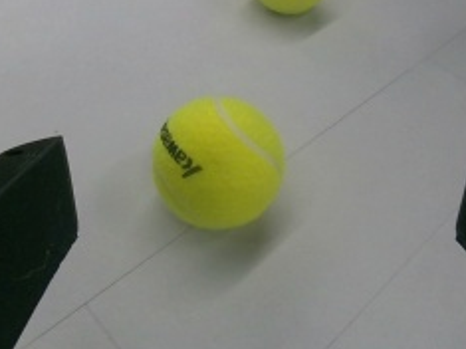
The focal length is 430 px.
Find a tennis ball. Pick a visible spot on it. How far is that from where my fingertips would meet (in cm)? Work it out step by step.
Where the fingertips would meet: at (259, 175), depth ≈ 10.8 cm
Tennis ball: at (217, 149), depth ≈ 19.0 cm
Forward = object depth − fingertip depth = 19.0 − 10.8 = 8.2 cm
Right of the fingertips ≈ -1.5 cm
Down from the fingertips ≈ -1.5 cm
Total distance = √(forward² + right² + down²) = √(8.2² + (-1.5)² + (-1.5)²) = 8.5 cm
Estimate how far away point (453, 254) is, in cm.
23.9
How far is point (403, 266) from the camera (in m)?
0.23
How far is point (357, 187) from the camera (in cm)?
26.1
